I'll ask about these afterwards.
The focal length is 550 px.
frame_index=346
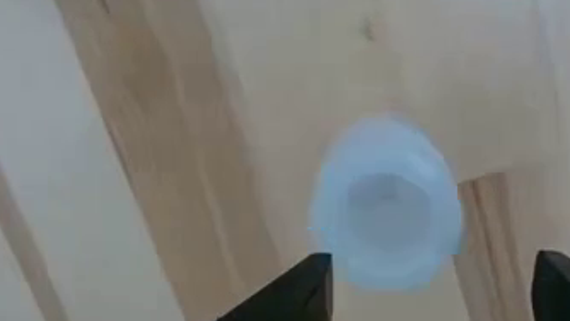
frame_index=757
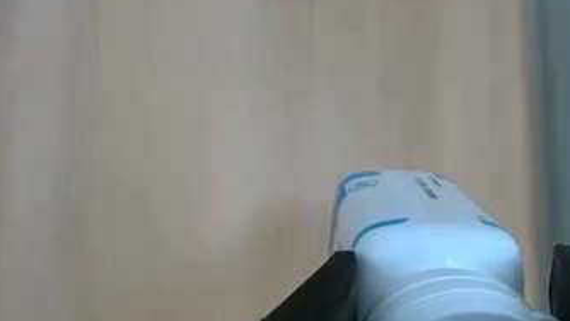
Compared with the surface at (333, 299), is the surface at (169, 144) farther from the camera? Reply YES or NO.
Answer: YES
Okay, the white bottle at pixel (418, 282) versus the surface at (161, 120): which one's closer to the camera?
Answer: the white bottle at pixel (418, 282)
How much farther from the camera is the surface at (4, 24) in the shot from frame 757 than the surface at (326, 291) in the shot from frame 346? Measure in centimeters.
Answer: 26.7 cm
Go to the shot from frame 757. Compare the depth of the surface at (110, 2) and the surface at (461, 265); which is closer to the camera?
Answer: the surface at (461, 265)
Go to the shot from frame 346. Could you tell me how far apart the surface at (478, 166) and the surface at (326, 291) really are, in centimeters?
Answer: 9.4 cm
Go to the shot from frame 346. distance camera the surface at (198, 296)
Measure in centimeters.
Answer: 19.1 cm
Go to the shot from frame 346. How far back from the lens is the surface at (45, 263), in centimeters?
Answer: 19.5 cm
